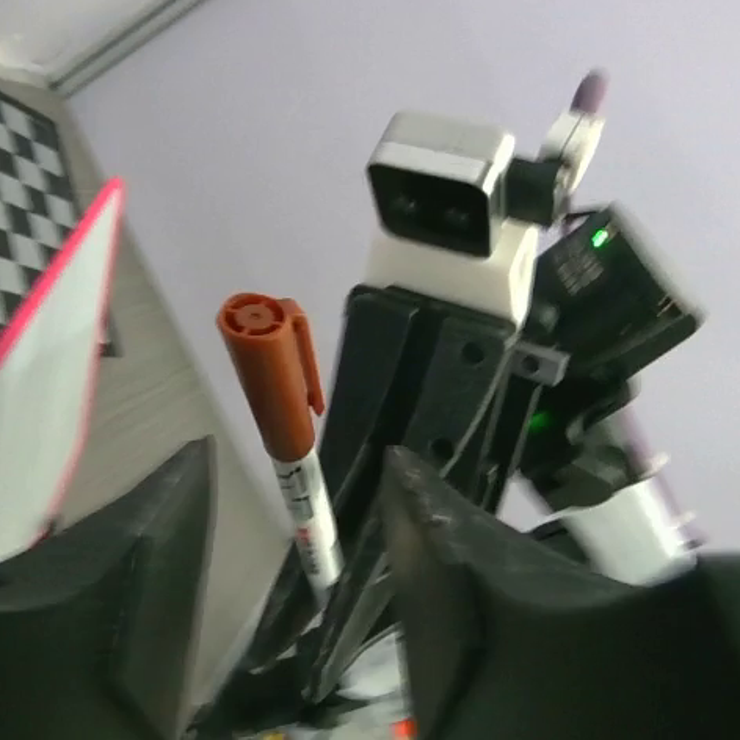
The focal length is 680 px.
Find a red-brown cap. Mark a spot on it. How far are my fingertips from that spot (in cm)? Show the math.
Where the fingertips would meet: at (295, 449), depth: about 14.9 cm
Red-brown cap: at (264, 323), depth: about 11.1 cm
Forward = object depth - fingertip depth = 11.1 - 14.9 = -3.8 cm
Right of the fingertips: about -0.5 cm
Down from the fingertips: about -2.5 cm
Total distance = sqrt(forward^2 + right^2 + down^2) = sqrt((-3.8)^2 + (-0.5)^2 + (-2.5)^2) = 4.6 cm
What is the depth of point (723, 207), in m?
0.752
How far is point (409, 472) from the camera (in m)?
0.113
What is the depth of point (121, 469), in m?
0.706
